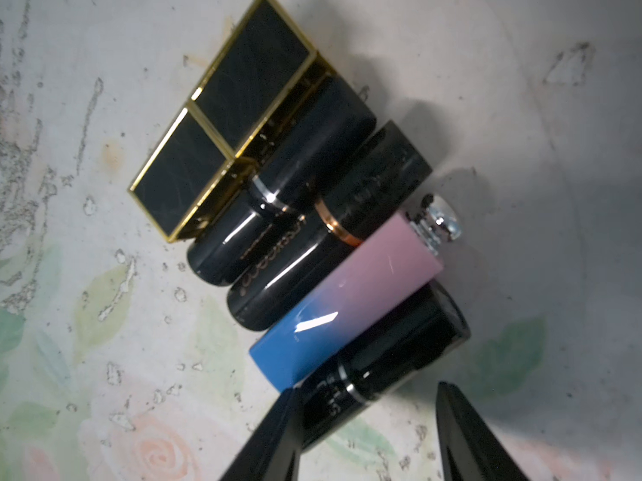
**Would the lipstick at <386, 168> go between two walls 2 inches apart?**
yes

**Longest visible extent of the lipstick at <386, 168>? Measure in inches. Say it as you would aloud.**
three inches

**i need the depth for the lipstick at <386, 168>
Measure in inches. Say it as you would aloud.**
three inches

